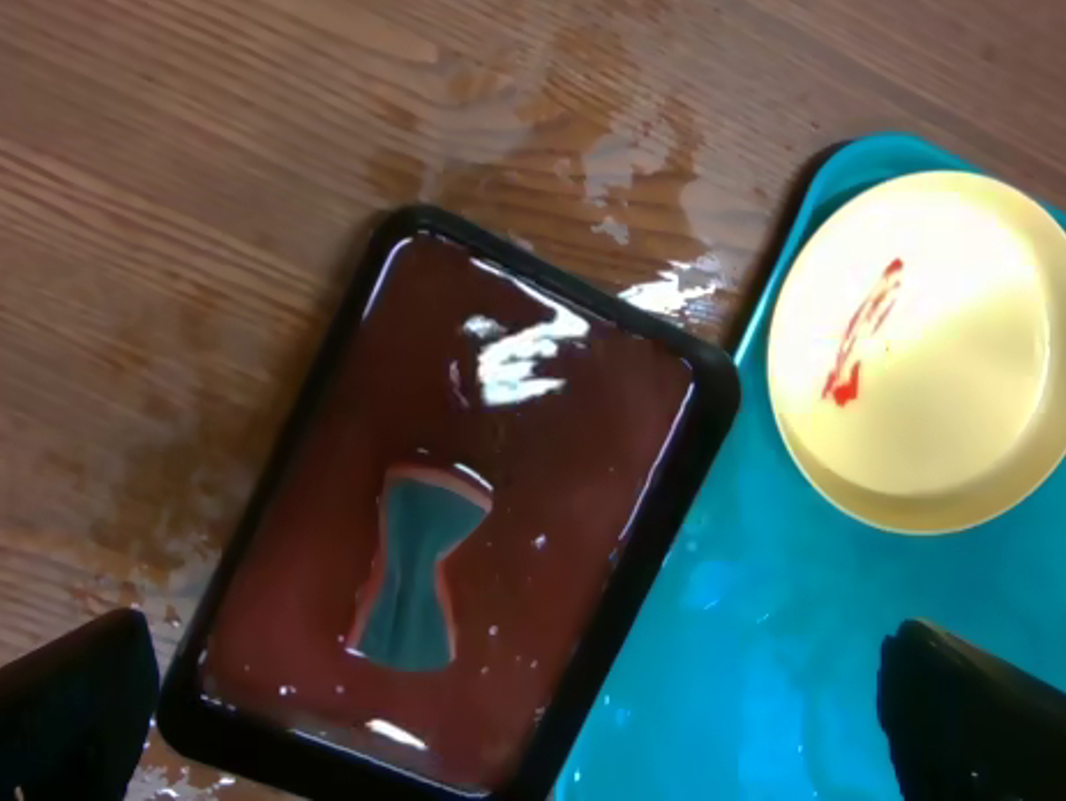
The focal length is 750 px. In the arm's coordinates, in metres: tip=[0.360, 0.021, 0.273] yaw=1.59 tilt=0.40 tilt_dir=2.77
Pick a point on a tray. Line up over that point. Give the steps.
Tray: pixel (734, 712)
Going straight down, the gripper lands at: (429, 408)
Gap right in the image ≈ 0.167 m
Gap up in the image ≈ -0.169 m
Image right, in the arm's axes = (cos(yaw), sin(yaw)) = (cos(1.59), sin(1.59)) = (-0.019, 1.000)
Image up, in the arm's axes = (-sin(yaw), cos(yaw)) = (-1.000, -0.019)
Move = gap right × image right + gap up × image up = 0.167 × (-0.019, 1.000) + (-0.169) × (-1.000, -0.019) = (0.166, 0.170) m
Goal = tip + move = (0.360, 0.021) + (0.166, 0.170) = (0.526, 0.191) m
Length of the move = √(0.166² + 0.170²) = 0.238 m
Lined up already (within 0.02 m)? 0.238 ≥ 0.02, so no
